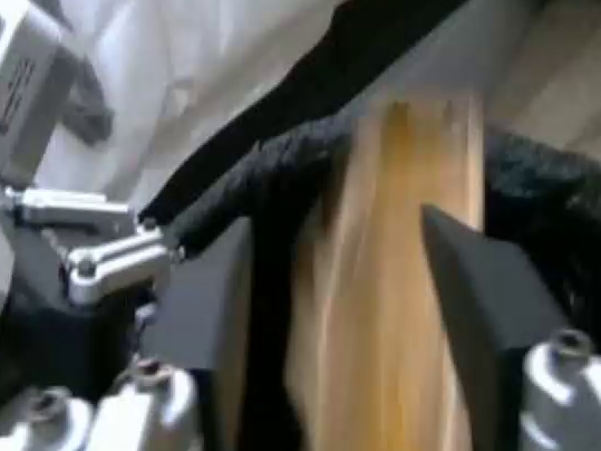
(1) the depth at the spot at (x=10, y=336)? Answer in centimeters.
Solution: ~17.9 cm
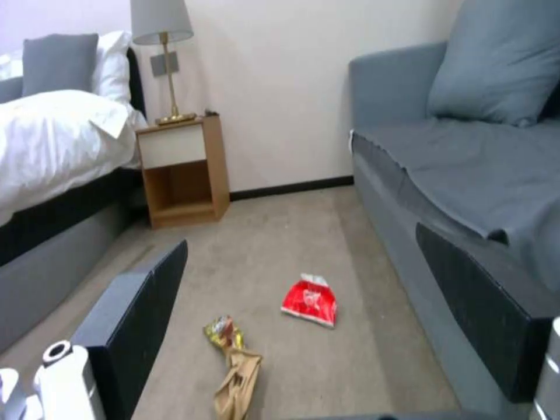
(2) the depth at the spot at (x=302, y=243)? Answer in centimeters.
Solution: ~123.3 cm
